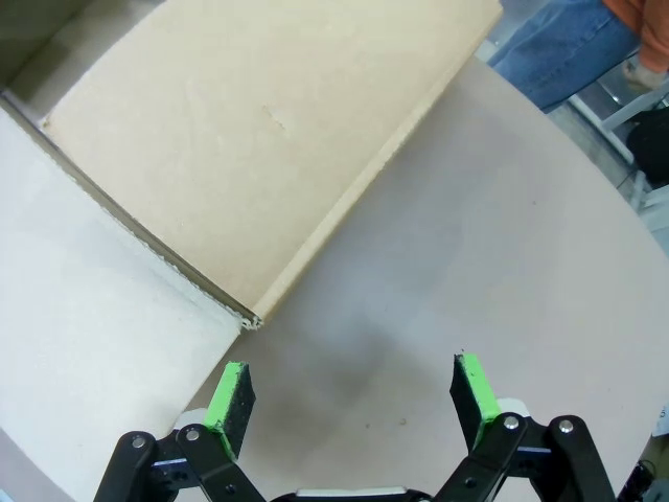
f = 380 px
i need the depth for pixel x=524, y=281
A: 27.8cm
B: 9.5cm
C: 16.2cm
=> A
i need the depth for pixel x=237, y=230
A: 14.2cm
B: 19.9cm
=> A
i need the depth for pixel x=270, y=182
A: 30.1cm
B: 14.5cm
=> B
